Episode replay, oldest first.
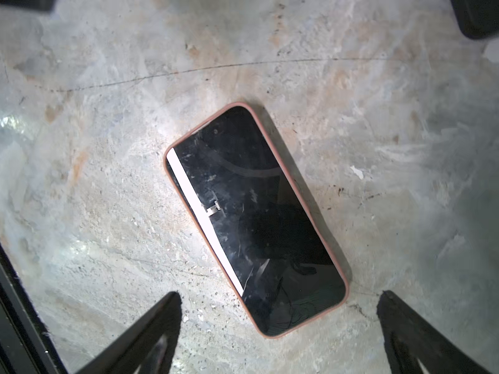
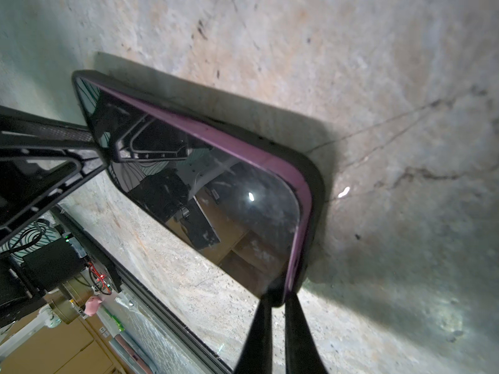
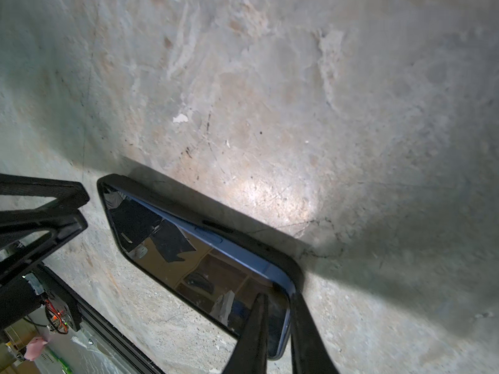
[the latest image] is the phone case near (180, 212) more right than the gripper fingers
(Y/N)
N
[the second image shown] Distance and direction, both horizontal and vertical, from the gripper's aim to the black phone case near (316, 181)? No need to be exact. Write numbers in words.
right: one centimetre, up: six centimetres
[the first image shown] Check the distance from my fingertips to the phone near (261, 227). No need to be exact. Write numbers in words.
six centimetres
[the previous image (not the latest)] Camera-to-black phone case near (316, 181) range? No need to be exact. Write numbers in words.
seven centimetres
